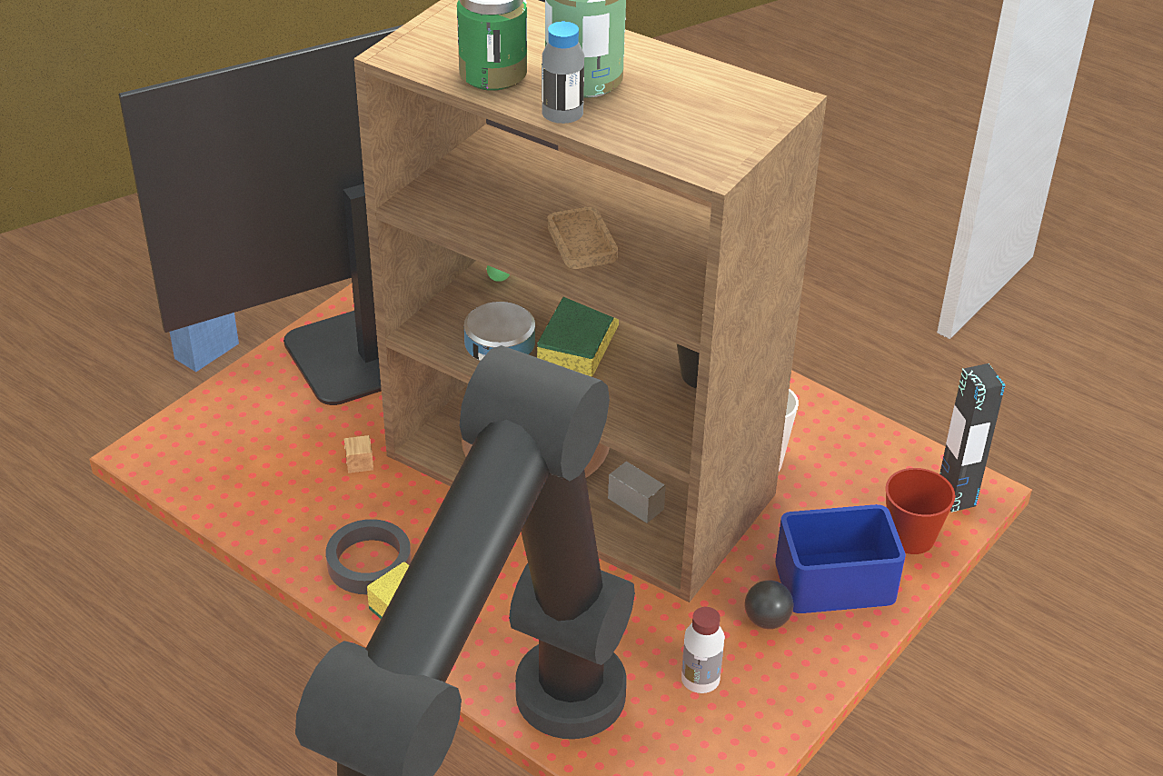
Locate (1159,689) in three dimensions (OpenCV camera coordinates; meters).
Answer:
(1.030, 0.536, 3.008)

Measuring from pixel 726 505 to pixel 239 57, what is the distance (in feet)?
8.09

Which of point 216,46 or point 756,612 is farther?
point 216,46

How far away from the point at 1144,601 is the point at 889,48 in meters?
2.04

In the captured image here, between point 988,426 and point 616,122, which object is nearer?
point 616,122

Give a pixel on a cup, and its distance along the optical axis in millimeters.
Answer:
(919, 506), 2091 millimeters

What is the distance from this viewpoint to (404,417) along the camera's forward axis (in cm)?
215.5

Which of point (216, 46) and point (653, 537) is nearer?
point (653, 537)

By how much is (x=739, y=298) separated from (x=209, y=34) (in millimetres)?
2546

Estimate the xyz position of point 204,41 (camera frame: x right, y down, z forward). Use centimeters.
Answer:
(-88.4, -81.4, 396.7)

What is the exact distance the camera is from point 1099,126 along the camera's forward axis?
440.2cm

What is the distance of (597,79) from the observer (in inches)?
67.96

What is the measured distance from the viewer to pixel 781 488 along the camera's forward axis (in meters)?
2.15

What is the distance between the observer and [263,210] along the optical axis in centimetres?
210.3

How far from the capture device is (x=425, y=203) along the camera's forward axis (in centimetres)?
192.7

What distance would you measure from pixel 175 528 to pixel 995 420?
1.02 meters

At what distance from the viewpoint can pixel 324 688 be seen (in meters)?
1.36

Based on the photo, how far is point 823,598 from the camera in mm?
1977

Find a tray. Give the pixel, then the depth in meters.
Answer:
(581,237), 1.877 meters
